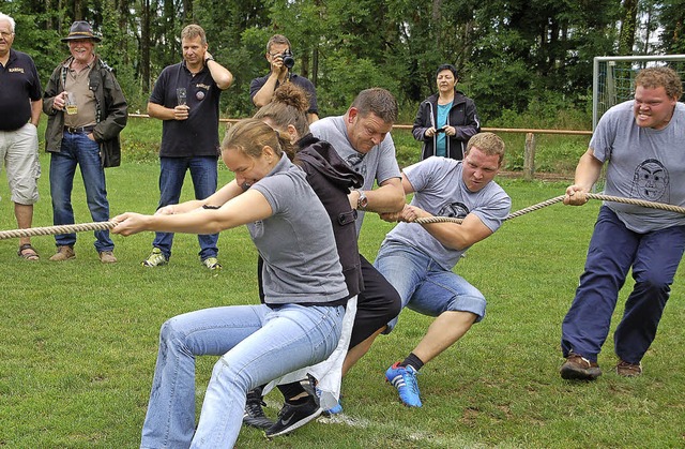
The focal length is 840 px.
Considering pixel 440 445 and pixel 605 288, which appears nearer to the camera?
pixel 440 445

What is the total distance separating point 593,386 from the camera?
503cm

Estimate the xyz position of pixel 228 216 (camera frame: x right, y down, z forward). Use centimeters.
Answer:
(-44, -3, 323)

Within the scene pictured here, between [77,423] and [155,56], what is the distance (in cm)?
3963

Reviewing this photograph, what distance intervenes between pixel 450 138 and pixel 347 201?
5356 mm

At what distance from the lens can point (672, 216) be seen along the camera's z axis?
5164 mm

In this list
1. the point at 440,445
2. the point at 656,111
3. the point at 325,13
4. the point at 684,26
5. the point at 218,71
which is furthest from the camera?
the point at 325,13

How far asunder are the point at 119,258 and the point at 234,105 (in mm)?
24982

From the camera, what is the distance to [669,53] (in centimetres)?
2523

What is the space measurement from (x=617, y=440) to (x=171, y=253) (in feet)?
18.3

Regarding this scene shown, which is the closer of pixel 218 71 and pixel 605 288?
pixel 605 288

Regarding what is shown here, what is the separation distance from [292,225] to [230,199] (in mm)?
399

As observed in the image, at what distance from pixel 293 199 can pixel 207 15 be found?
35.3 metres

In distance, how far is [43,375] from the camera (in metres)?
4.75

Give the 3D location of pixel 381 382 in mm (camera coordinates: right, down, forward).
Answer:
(230, 927, 4961)

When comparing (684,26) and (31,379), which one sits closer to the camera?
(31,379)

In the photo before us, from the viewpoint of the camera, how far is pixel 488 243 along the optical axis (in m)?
10.1

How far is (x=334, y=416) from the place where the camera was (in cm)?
437

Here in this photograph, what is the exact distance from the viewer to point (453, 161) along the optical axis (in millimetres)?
5117

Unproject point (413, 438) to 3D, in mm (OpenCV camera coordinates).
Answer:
(346, 1040, 4090)

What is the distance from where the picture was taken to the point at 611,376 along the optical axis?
5.21 m

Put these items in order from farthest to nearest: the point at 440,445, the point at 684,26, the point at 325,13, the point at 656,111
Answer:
the point at 325,13 > the point at 684,26 > the point at 656,111 > the point at 440,445

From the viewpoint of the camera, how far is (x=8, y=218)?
1047 cm
